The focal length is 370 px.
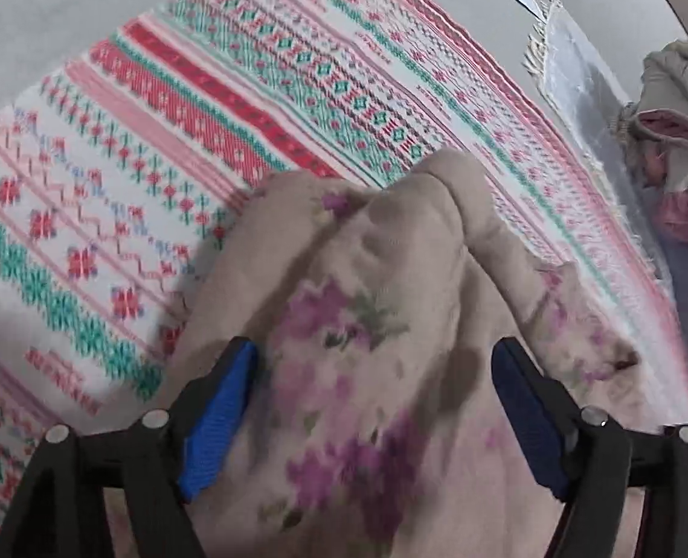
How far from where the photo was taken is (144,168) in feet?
0.531

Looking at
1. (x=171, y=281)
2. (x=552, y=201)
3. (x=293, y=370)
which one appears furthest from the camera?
(x=552, y=201)

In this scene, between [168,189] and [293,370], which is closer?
[293,370]

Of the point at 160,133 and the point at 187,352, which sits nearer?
the point at 187,352

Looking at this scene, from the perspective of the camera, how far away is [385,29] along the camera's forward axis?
0.923ft

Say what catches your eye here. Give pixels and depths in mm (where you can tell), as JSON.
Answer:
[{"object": "beige floral garment", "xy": [365, 339]}, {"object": "patterned rug", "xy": [244, 67], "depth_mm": 202}]

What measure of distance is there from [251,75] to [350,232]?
0.434 ft

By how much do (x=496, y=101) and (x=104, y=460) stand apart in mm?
430

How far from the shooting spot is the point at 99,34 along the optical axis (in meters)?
0.155

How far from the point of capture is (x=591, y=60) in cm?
73.7

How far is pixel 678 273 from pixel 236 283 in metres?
0.790

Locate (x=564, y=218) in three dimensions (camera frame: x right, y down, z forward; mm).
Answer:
(244, -65, 358)

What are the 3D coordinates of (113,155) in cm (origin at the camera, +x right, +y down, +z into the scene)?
(-11.8, -5.9, 15.4)

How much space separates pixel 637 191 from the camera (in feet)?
1.667

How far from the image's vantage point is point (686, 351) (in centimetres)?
58.0

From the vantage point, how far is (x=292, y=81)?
0.217m

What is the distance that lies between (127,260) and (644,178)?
76.0cm

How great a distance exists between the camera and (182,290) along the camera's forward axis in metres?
0.160
